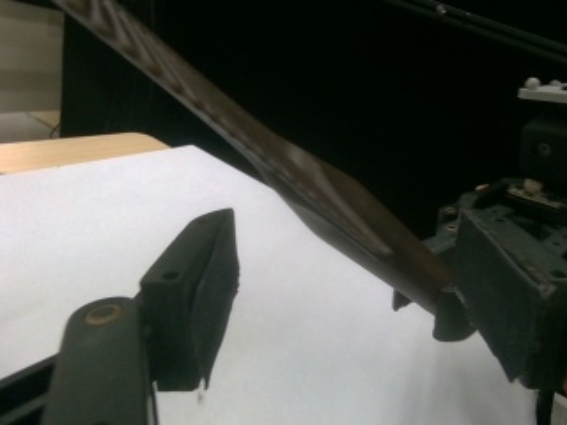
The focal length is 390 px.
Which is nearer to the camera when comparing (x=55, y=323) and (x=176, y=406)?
(x=176, y=406)

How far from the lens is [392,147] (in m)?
0.991

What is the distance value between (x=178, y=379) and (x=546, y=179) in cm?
20.6

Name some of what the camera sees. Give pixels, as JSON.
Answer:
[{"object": "handle", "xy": [287, 167]}]

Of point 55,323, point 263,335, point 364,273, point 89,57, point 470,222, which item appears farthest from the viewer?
point 89,57

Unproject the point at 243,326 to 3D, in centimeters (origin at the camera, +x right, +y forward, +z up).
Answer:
(-3.0, 29.2, -8.6)

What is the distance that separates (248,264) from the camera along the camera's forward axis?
14.28 inches

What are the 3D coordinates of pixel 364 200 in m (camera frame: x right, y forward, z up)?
(0.024, 0.112, 0.003)

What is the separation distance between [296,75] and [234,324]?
3.169ft

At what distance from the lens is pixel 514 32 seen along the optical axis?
30.97 inches

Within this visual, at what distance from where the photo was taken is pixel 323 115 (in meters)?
1.094

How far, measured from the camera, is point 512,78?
807 millimetres

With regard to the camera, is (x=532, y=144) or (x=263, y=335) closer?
(x=532, y=144)

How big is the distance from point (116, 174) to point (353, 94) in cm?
75.4

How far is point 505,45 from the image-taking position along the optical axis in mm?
799

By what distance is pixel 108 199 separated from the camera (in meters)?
0.388

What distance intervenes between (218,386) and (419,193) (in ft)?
2.792

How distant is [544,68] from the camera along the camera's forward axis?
772mm
